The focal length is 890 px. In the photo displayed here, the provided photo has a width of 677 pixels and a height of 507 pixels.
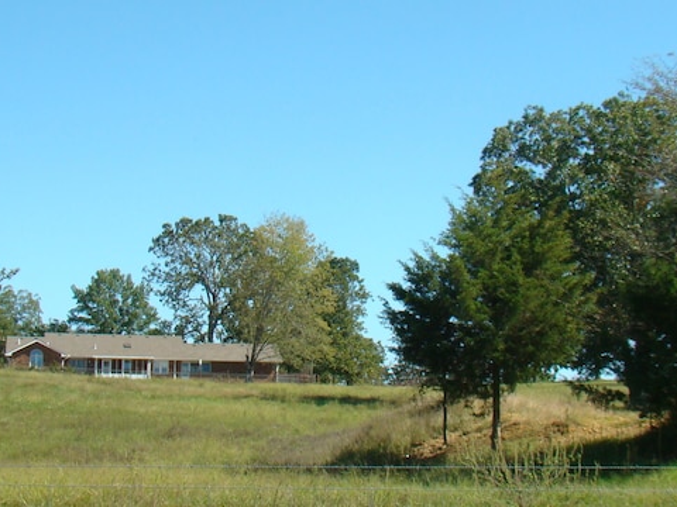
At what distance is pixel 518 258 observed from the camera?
23.0 m

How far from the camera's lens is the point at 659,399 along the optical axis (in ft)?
60.6

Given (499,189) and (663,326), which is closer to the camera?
(663,326)

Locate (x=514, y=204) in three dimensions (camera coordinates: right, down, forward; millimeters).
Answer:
(4789, -1328, 24497)

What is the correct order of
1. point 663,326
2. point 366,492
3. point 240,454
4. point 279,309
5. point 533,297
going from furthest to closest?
point 279,309, point 240,454, point 533,297, point 663,326, point 366,492

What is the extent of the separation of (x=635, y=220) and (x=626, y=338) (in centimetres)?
969

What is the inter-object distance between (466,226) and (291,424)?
1699 centimetres

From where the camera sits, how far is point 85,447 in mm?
29472

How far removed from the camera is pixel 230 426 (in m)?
36.7

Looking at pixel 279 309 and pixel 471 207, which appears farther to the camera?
pixel 279 309

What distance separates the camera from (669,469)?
16197mm

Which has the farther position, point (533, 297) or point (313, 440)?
point (313, 440)

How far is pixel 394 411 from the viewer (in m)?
33.6

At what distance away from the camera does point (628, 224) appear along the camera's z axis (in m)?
26.5

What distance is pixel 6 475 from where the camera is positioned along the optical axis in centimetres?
1500

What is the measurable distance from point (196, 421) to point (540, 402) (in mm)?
15436

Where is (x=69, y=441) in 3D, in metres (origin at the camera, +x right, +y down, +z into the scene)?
(-9.42, 6.61, 31.07)

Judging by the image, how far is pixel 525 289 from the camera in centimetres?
2241

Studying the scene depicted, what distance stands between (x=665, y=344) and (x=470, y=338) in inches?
227

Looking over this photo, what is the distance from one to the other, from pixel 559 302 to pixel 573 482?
11539 mm

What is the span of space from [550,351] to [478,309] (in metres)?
2.16

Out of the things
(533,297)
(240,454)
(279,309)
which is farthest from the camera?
(279,309)

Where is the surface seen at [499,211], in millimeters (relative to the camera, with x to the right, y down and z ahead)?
(4388, -1131, 24392)
